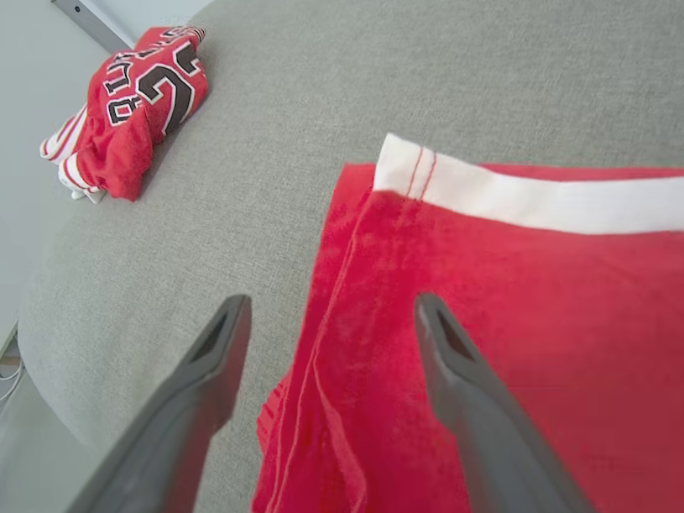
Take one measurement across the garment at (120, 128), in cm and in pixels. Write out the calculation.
Physical size ~ 18.2 cm
Endpoints: (72, 193), (196, 29)
Size in the image = sqrt((196 - 72)**2 + (193 - 29)**2) = 206 px
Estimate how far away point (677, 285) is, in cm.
13.1
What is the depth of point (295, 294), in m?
0.215
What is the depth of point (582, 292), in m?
0.140
